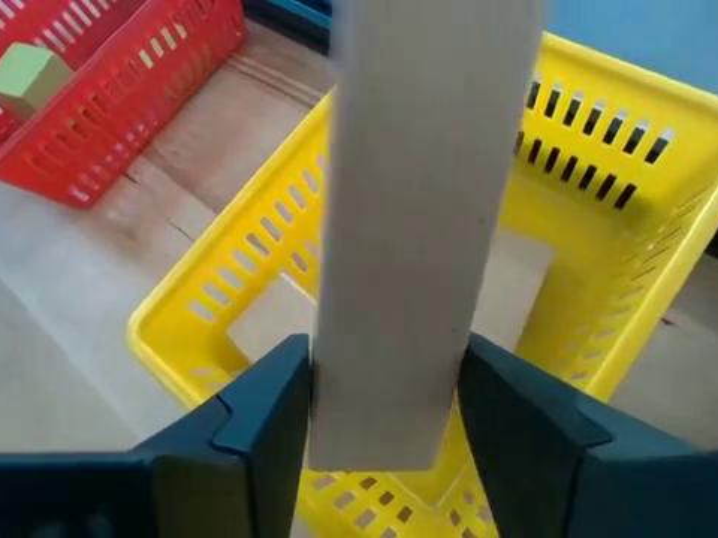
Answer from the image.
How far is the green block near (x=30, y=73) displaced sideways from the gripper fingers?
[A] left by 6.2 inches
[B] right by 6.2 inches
[A] left by 6.2 inches
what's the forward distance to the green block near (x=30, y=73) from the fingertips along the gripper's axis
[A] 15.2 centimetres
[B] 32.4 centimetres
[A] 15.2 centimetres
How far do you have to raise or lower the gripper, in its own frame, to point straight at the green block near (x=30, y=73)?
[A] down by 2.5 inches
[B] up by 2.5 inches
[B] up by 2.5 inches
